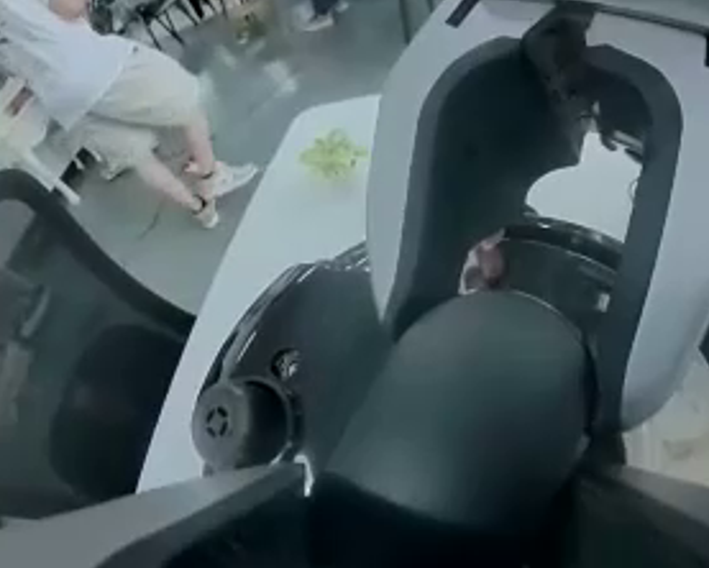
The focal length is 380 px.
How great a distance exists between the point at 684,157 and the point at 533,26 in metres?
0.056

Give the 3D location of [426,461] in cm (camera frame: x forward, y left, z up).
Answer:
(7.9, -1.5, -3.9)

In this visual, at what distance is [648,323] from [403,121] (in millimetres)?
87

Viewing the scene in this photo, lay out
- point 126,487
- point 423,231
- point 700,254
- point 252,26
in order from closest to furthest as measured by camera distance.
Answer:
point 700,254
point 423,231
point 126,487
point 252,26

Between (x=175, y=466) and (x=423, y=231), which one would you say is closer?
(x=423, y=231)

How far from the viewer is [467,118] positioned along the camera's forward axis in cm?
10.9

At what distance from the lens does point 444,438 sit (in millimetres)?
83

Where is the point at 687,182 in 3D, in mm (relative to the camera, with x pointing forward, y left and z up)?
(62, -69, 22)

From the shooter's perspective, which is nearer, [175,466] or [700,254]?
[700,254]

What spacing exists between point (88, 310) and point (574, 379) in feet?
2.429

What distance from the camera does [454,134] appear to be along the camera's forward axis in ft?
0.358

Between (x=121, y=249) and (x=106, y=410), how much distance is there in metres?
2.229

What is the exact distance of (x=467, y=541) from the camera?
0.071m

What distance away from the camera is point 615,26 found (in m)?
0.072

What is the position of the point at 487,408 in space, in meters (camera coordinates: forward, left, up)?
(0.086, -0.031, -0.030)

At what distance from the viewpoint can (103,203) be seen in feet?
9.816

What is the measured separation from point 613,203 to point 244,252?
0.508 meters

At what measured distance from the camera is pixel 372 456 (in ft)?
0.287

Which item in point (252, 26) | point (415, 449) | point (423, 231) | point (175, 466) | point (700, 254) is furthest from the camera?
point (252, 26)

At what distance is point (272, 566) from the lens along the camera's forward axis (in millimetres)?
71

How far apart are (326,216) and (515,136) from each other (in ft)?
1.429

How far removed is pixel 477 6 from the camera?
0.326 ft

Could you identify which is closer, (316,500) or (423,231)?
(316,500)
